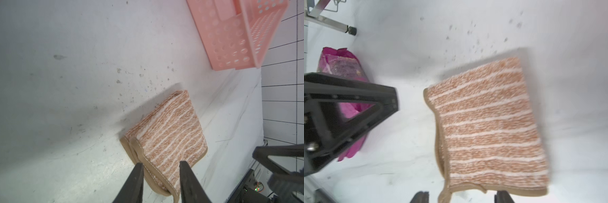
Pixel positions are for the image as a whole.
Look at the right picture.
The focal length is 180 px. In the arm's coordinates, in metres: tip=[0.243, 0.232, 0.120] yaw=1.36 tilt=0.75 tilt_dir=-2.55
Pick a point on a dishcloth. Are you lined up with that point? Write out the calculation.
Dishcloth: at (487, 126)
Where the gripper would land if lowered straight down: (521, 156)
Error right in the image ≈ -0.036 m
Error up in the image ≈ 0.026 m
Image right, in the arm's axes = (cos(yaw), sin(yaw)) = (cos(1.36), sin(1.36)) = (0.209, 0.978)
Image up, in the arm's axes = (-sin(yaw), cos(yaw)) = (-0.978, 0.209)
Move = error right × image right + error up × image up = -0.036 × (0.209, 0.978) + 0.026 × (-0.978, 0.209) = (-0.033, -0.030) m
New position = tip + move = (0.243, 0.232) + (-0.033, -0.030) = (0.210, 0.202) m
Distance to move = √((-0.033)² + (-0.030)²) = 0.045 m
Lined up (within 0.02 m)? 0.045 ≥ 0.02, so no
